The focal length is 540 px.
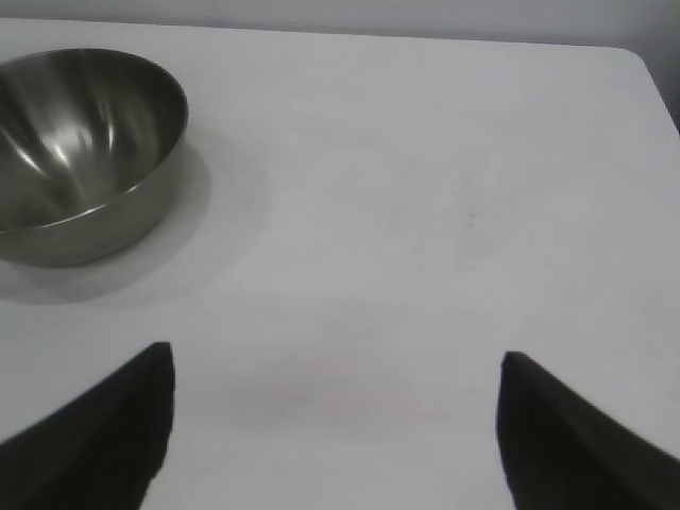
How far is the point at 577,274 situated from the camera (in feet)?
1.34

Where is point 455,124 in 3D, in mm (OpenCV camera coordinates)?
(109, -115, 532)

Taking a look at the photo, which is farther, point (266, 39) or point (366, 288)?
point (266, 39)

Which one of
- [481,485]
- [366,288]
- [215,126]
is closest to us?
[481,485]

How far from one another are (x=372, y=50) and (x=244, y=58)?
14.5cm

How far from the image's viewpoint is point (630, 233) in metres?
0.44

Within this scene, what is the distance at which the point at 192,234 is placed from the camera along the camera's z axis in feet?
1.44

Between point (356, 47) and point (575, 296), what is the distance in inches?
15.21

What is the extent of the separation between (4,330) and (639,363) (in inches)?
16.78

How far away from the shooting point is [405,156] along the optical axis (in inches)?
19.72

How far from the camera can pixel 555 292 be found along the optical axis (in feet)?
1.31

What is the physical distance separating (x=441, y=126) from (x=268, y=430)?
1.089ft

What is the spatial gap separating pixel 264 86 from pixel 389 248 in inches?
10.14

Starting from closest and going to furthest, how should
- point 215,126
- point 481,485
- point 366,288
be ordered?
point 481,485 < point 366,288 < point 215,126

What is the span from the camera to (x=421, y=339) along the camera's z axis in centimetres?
37.3

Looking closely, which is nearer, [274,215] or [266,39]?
[274,215]

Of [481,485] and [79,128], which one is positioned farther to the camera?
[79,128]

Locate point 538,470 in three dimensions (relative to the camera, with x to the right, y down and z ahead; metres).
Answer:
(0.036, 0.042, 0.103)

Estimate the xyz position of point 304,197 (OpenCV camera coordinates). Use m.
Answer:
(-0.034, -0.040, 0.467)

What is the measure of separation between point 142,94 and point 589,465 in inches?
18.27

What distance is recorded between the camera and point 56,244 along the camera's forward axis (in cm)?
34.8

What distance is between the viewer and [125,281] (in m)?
0.41

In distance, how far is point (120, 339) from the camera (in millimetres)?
374
